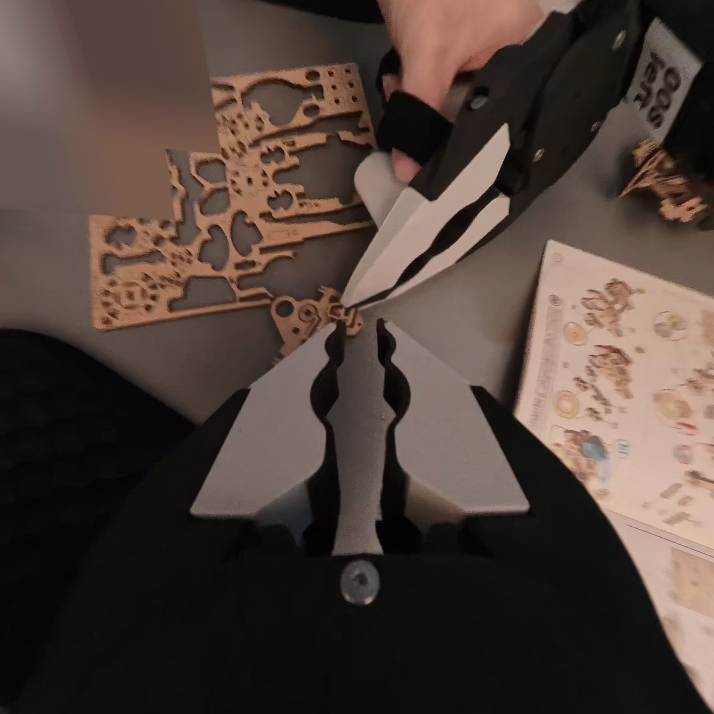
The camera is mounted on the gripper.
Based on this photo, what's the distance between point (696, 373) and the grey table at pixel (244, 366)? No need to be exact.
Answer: 26 centimeters
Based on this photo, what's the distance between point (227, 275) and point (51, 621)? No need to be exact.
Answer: 18 centimeters
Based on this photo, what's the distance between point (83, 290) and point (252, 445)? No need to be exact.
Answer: 19 centimeters
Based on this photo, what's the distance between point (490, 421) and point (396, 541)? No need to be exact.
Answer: 12 centimeters
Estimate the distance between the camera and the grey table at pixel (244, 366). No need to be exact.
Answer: 19 centimeters
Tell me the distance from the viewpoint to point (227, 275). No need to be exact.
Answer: 20 centimeters
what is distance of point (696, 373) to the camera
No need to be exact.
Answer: 19 centimeters
